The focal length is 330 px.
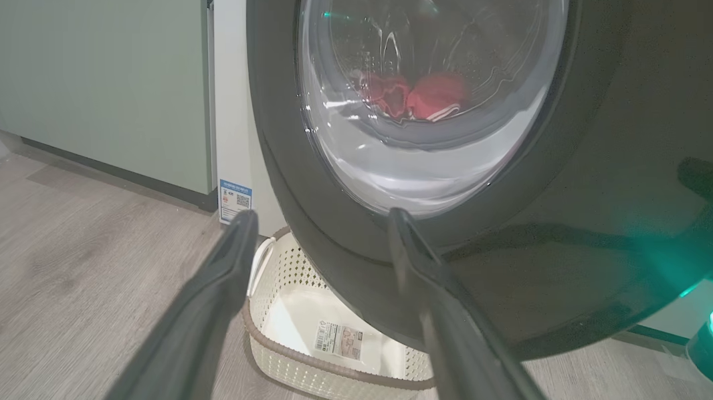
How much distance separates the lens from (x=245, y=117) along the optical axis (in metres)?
0.553

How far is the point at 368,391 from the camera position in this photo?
43.4cm

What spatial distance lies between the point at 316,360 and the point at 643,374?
2.469 ft

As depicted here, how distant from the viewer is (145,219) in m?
0.724

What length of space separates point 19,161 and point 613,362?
1504 mm

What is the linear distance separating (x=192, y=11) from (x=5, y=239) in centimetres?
60.8

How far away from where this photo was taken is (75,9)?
50.3cm

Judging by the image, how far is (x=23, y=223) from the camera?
63.5 centimetres

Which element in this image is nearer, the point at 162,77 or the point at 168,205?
the point at 162,77

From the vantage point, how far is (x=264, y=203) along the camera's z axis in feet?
2.168

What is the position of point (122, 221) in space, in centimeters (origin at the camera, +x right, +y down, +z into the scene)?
(-53.3, 4.9, 70.5)

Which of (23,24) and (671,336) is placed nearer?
(23,24)

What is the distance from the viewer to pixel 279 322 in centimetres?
60.3

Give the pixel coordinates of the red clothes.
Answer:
[417, 95]

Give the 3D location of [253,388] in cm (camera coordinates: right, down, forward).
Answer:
(-16.4, 30.1, 50.4)

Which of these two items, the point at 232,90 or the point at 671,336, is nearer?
the point at 232,90

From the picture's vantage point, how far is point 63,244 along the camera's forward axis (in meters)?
0.623

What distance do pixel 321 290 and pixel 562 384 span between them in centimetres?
50.4

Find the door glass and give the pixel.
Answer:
[427, 149]
